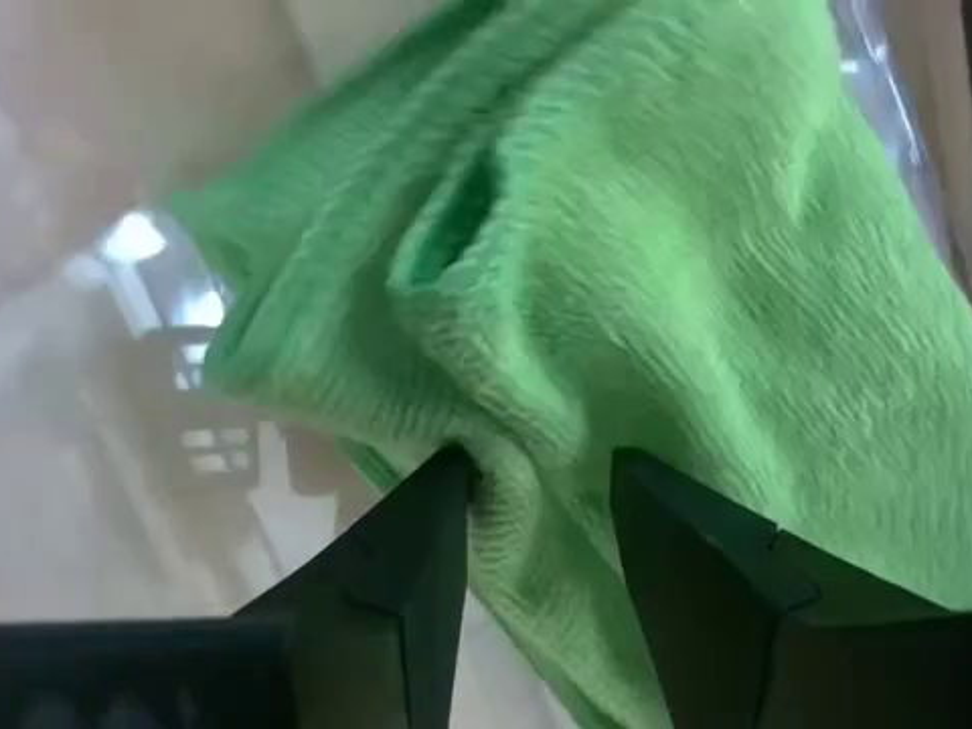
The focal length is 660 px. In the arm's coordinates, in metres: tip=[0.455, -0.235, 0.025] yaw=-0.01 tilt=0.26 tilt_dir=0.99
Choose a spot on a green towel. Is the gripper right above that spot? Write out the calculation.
Green towel: pixel (699, 284)
Spot straight below the gripper: (555, 475)
Gap right in the image ≈ 0.023 m
Gap up in the image ≈ 0.031 m
Image right, in the arm's axes = (cos(yaw), sin(yaw)) = (cos(-0.01), sin(-0.01)) = (1.000, -0.010)
Image up, in the arm's axes = (-sin(yaw), cos(yaw)) = (0.010, 1.000)
Move = gap right × image right + gap up × image up = 0.023 × (1.000, -0.010) + 0.031 × (0.010, 1.000) = (0.023, 0.031) m
Target = tip + move = (0.455, -0.235) + (0.023, 0.031) = (0.478, -0.204) m
Distance to move = √(0.023² + 0.031²) = 0.039 m
Lined up (within 0.02 m)? 0.039 ≥ 0.02, so no
